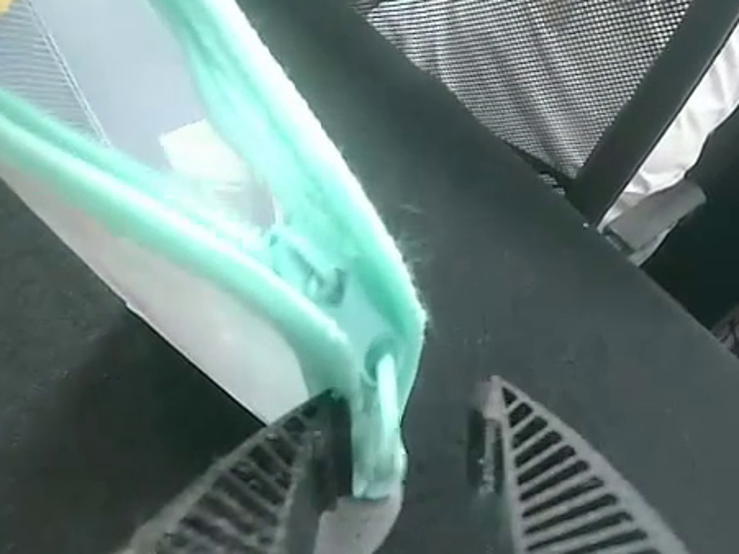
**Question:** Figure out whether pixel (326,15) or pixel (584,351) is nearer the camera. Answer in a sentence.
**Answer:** Looking at pixel (584,351) and pixel (326,15), what sits nearer the lens is pixel (584,351).

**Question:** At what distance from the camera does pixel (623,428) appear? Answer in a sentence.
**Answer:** Pixel (623,428) lies at roughly 35.4 cm from the camera.

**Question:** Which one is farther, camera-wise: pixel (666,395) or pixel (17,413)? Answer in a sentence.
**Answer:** Depth comparison of pixel (666,395) and pixel (17,413): the farther is pixel (666,395).

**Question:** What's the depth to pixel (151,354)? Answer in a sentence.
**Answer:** The z-distance from the camera to pixel (151,354) is 29.5 cm.

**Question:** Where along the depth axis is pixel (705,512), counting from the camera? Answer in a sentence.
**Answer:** The distance from the camera to pixel (705,512) is 33.5 cm.

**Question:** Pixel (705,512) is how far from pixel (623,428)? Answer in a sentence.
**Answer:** Taking depth into account, pixel (623,428) and pixel (705,512) are 5.2 cm apart.

